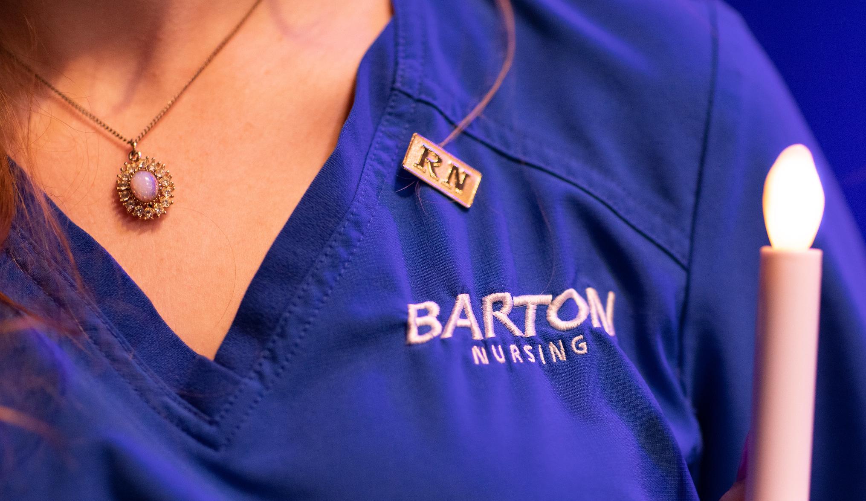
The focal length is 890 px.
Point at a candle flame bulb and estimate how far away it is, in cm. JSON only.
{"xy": [793, 200], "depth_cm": 25.4}
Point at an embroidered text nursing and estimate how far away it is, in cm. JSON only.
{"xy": [499, 315], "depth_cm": 33.4}
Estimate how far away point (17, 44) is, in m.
0.384
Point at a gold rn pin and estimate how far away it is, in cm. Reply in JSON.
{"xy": [441, 170], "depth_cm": 35.3}
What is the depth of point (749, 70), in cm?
39.1
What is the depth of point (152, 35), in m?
0.385
